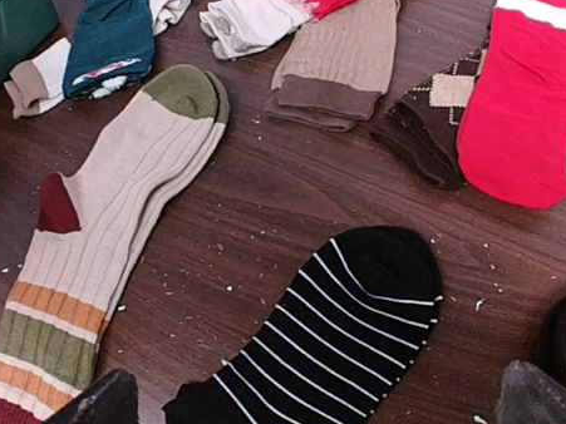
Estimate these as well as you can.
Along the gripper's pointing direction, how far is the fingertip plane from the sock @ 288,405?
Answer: around 74 mm
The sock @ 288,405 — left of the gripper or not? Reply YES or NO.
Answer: YES
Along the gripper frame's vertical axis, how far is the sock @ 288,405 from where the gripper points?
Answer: down 109 mm
